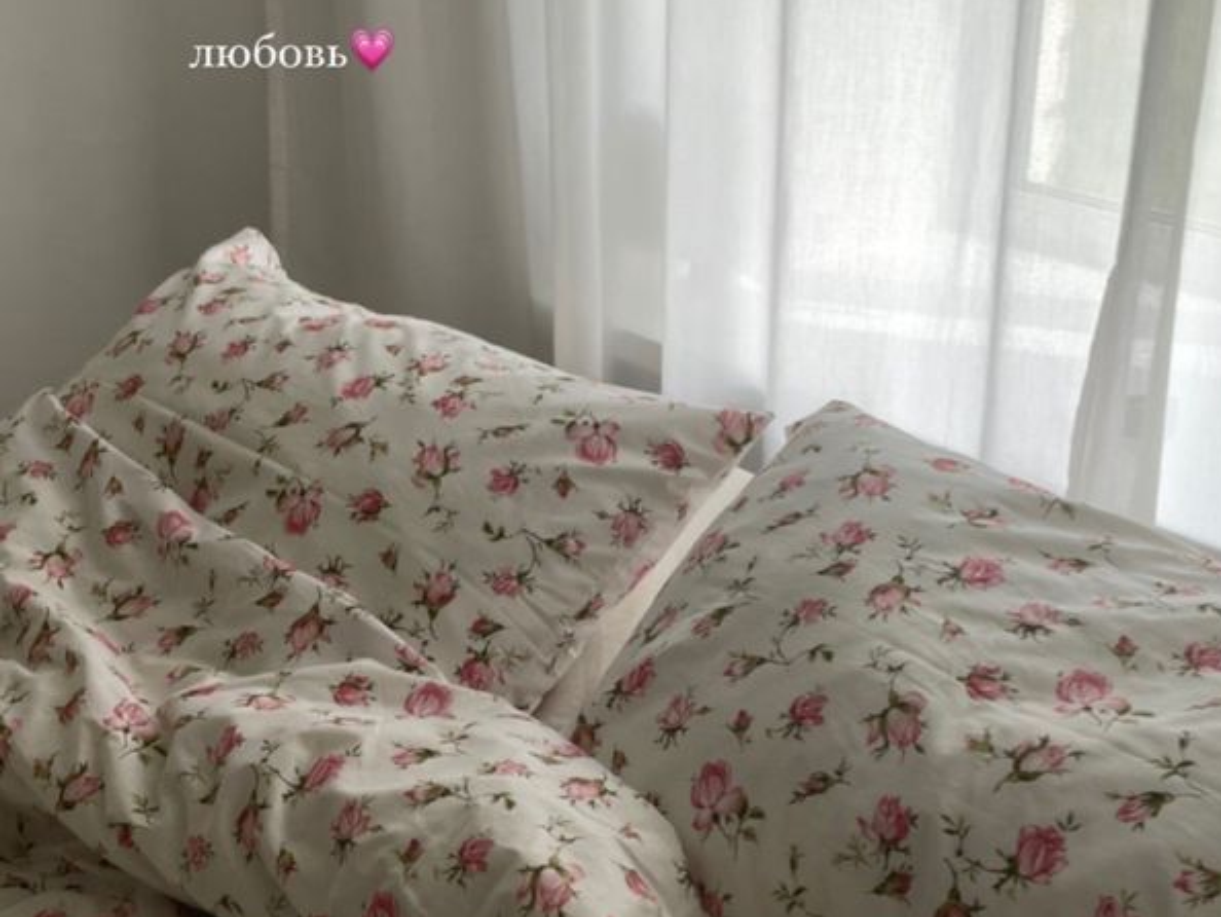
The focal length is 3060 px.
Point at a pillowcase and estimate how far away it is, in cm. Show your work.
Location: (408, 461)
Endpoints: (107, 348), (660, 549)
Apparent size = √((660 − 107)² + (549 − 348)²) = 588 px
Actual size ≈ 55.8 cm
Distance from the camera = focal length × actual size / apparent size = 3060 × 55.8 / 588 = 290.4 cm
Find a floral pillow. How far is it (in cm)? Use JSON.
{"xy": [1008, 753], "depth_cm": 229.6}
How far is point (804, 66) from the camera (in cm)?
308.0
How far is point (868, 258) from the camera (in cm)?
309.1
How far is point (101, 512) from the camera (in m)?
2.950
